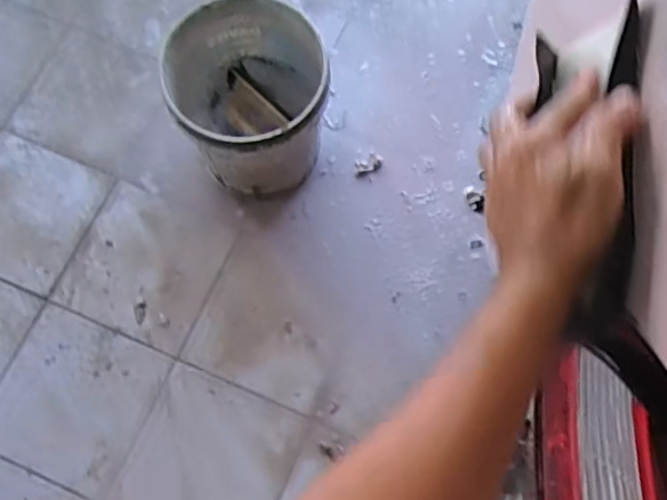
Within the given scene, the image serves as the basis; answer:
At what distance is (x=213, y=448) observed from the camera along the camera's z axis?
1302mm

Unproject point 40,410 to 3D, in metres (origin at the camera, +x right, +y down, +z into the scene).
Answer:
(-0.570, 0.312, 1.320)

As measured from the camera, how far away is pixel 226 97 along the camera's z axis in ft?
4.574

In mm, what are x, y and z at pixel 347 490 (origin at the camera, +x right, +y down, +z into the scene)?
(7, 113, 319)

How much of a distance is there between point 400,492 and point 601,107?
0.256 metres

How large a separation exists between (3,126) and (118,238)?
391 mm

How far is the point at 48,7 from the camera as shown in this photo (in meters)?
1.611

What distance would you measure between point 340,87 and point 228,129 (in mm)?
328

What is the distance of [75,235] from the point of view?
143.6cm

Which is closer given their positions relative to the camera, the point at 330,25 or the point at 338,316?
the point at 338,316

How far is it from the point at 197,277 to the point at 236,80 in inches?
16.33

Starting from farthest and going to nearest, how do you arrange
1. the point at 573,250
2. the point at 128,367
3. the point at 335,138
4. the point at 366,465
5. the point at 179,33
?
the point at 335,138, the point at 128,367, the point at 179,33, the point at 573,250, the point at 366,465

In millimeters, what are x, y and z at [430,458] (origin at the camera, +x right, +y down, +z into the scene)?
(47, 102, 333)

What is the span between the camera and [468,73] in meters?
1.556

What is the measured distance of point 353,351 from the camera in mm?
1353

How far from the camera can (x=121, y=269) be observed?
1414 mm

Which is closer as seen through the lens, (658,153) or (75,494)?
(658,153)

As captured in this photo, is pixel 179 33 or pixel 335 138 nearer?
pixel 179 33

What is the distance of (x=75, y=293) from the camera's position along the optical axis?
1.396m

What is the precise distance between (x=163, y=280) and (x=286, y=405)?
36.7 cm

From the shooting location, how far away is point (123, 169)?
148.5cm

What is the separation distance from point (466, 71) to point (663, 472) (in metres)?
1.286

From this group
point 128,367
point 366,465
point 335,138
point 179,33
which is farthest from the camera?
point 335,138
